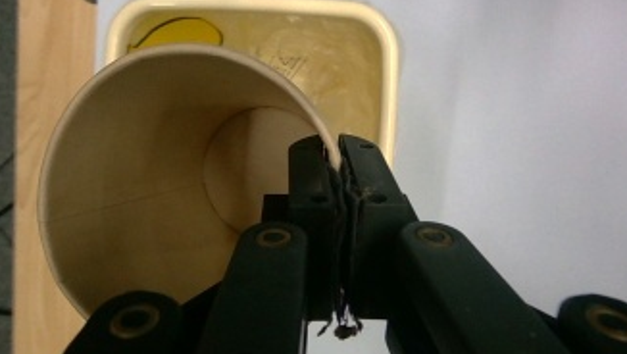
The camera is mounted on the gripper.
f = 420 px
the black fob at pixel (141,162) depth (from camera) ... No black fob in view
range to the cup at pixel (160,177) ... 15.1 cm
